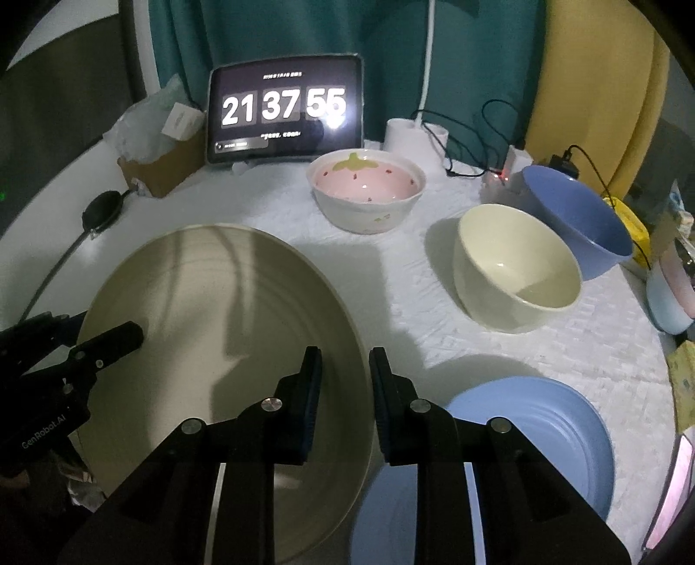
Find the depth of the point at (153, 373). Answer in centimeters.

13.2 cm from the camera.

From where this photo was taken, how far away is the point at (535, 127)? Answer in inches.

10.8 in or so.

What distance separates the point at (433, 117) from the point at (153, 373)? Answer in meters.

Roughly 0.449 m.

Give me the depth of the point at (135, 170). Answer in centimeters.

About 29.4 cm.

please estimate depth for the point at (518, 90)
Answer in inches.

The depth is 10.5 in.

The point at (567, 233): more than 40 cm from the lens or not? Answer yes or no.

no

